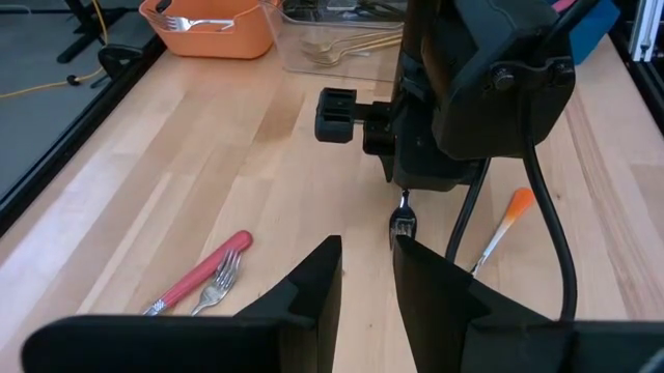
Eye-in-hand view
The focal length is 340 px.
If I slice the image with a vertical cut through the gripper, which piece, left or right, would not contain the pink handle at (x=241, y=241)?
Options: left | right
right
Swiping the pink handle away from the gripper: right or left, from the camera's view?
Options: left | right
left
